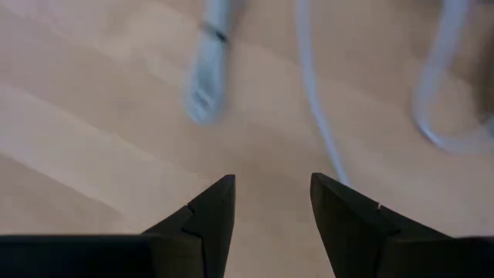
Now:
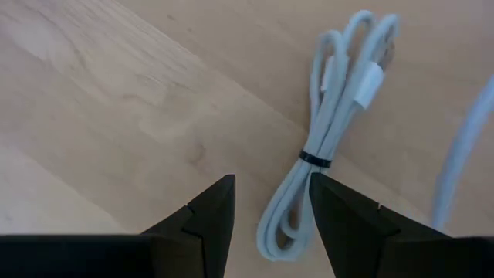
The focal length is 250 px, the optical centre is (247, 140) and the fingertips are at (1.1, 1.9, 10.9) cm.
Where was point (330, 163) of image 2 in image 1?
[227, 37]
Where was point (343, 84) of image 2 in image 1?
out of view
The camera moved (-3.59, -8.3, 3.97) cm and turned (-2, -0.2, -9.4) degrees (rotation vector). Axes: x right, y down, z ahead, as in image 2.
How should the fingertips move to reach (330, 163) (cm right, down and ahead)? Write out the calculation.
Match in image 1: (227, 37)
Lens distortion: small
With the camera's turn undone = (227, 37) rotated by (2, 0.2, 9.4) degrees = (246, 25)
Shift in y = 25 - 163 = -138 px
Pixels from centre = 25 - 140 = -115 px
Depth = (focal length * move down - pixels from centre * move ahead) / shift = (250 * (-8.3) - (-115) * 3.97) / (-138) = (-2075 - (-456.55)) / (-138) = -1618.45 / (-138) = 11.7 cm
Right of the camera = (x - centre x) * depth / focal length = (330 - 247) * 11.7 / 250 = 3.9 cm
Down from the camera = (y - centre y) * depth / focal length = (163 - 140) * 11.7 / 250 = 1.1 cm
Offset = (right, down, depth) - fingertips = (3.9, 1.1, 11.7) - (1.1, 1.9, 10.9) = (2.8, -0.8, 0.8) cm
Between the fingers? maybe
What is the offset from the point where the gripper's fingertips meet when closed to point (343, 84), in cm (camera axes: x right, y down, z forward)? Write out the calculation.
Match in image 1: out of view, so can't triangulate
Estimated depth ~ 10.9 cm
Right of the camera = (x - centre x) * depth / focal length = (343 - 247) * 10.9 / 250 = 4.2 cm
Down from the camera = (y - centre y) * depth / focal length = (84 - 140) * 10.9 / 250 = -2.4 cm
Offset = (right, down, depth) - fingertips = (4.2, -2.4, 10.9) - (1.1, 1.9, 10.9) = (3.1, -4.3, 0.0) cm
Between the fingers? no
